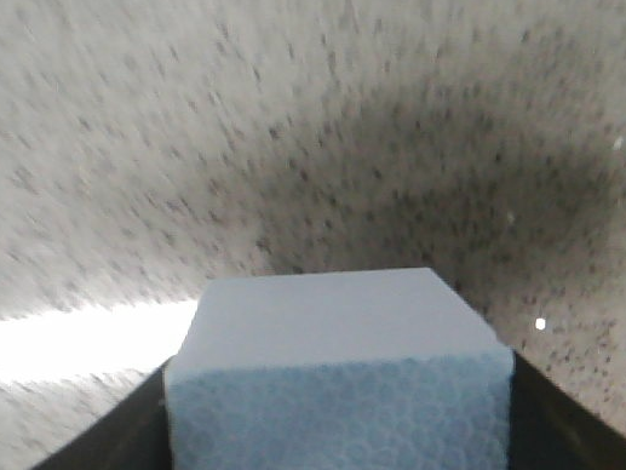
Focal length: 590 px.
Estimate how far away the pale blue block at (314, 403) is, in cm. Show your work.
Physical size ≈ 5.6 cm
Opposite edges: (168, 403), (507, 403)
Size in the image = 507 - 168 = 339 px
Depth = focal length * physical size / size in the image = 590 * 5.6 / 339 = 9.7 cm
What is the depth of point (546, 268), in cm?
19.2
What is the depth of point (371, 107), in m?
0.18
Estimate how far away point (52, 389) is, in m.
0.19
